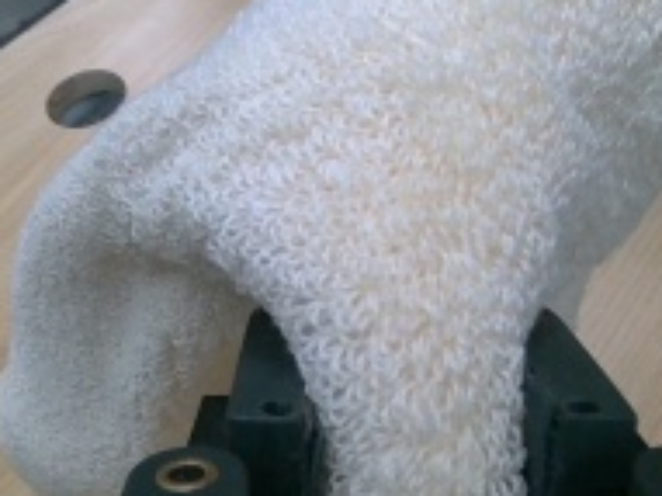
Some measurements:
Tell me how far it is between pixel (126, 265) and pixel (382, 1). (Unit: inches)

distance from pixel (126, 265) to pixel (382, 1) is roughly 2.0 in

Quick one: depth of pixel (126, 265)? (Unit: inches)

The distance between the lens and pixel (126, 265) is 4.3 in.

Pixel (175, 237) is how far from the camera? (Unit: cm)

From the lens, pixel (175, 237) is about 9.5 cm away.

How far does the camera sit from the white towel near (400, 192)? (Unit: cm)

In camera coordinates, the white towel near (400, 192) has a depth of 8.9 cm.

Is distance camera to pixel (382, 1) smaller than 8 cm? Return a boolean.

false

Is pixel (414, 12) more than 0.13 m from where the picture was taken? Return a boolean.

false

